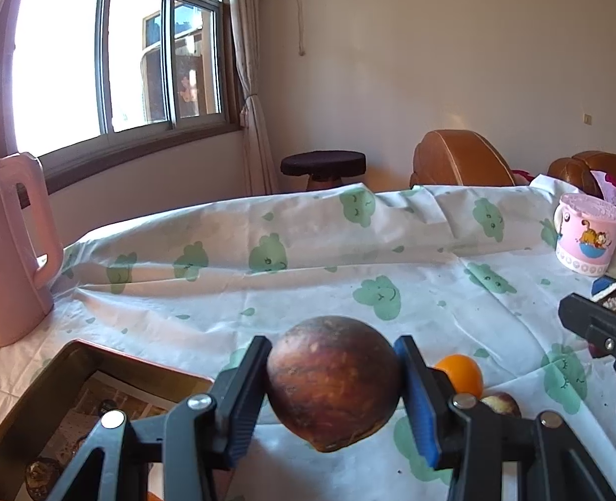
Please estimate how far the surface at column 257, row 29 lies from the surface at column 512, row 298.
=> approx 245.9 centimetres
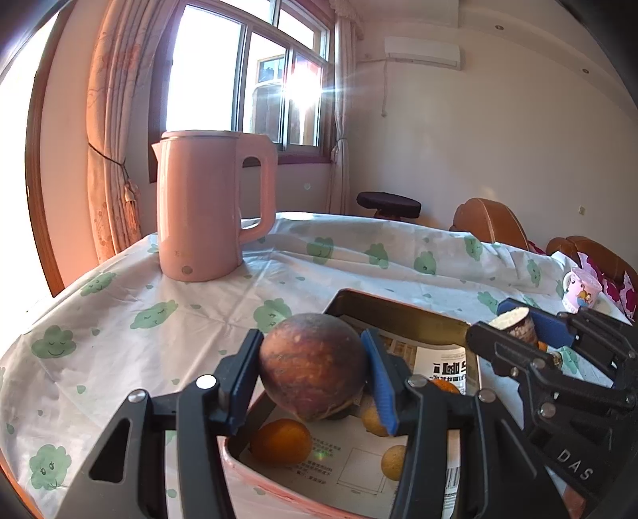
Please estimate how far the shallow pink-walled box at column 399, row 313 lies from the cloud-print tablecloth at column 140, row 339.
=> approx 28.1 centimetres
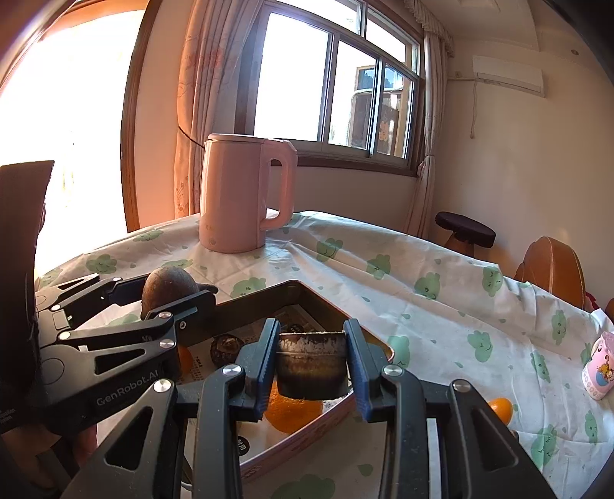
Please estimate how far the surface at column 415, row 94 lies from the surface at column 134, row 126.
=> approx 226.5 centimetres
